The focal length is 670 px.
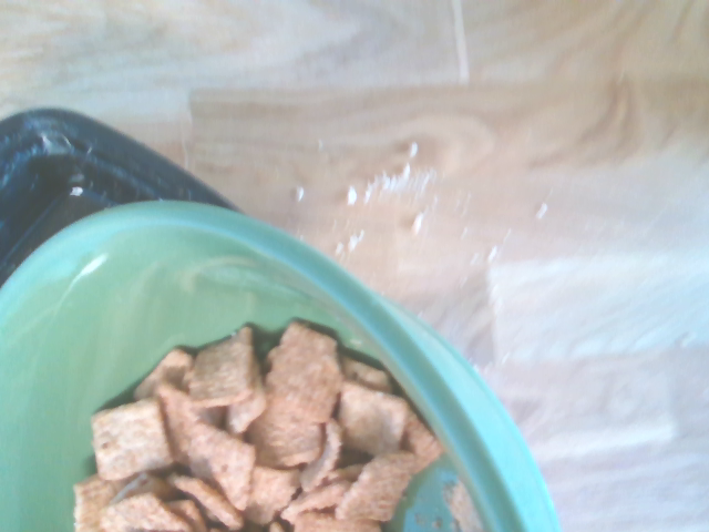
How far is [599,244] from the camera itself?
0.37m

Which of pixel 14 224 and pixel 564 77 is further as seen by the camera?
pixel 564 77

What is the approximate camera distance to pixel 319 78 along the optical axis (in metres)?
0.36

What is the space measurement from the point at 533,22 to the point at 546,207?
0.10m

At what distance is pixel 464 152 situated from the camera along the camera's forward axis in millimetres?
365

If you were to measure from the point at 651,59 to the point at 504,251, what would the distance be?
0.14m

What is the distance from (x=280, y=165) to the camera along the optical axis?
0.35 m

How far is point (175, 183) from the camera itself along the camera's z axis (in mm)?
287

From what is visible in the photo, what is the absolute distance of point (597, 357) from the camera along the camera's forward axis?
1.202ft

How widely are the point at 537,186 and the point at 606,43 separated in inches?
3.71

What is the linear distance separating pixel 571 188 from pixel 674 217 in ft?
0.21

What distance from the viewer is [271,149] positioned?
34.7cm

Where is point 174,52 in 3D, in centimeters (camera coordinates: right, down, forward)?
(-9.2, -10.6, 34.5)

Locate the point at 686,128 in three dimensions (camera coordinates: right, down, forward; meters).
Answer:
(0.189, -0.075, 0.388)

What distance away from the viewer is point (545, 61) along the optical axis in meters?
0.38

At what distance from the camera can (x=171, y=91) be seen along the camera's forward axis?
0.34m

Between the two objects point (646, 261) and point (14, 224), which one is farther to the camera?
point (646, 261)

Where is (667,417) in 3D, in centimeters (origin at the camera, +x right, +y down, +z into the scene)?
(17.0, 8.6, 37.1)

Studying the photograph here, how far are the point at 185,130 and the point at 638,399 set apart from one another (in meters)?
0.28

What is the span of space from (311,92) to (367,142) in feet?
0.13
